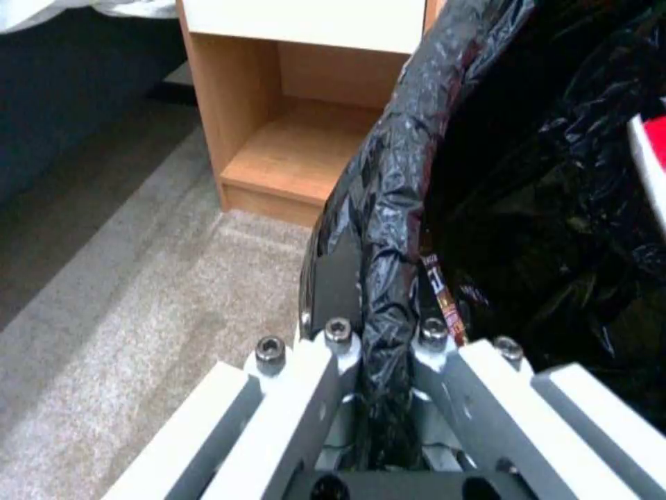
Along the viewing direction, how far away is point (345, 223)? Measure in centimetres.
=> Approximately 12.5 cm.
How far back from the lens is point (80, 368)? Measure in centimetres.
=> Looks like 50.7 cm.
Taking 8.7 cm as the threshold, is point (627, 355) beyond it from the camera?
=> Yes
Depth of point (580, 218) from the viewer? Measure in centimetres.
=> I'd estimate 19.6 cm.
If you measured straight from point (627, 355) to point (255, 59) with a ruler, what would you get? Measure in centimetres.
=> roughly 71.7 cm
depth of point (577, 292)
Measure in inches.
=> About 8.2 in from the camera.
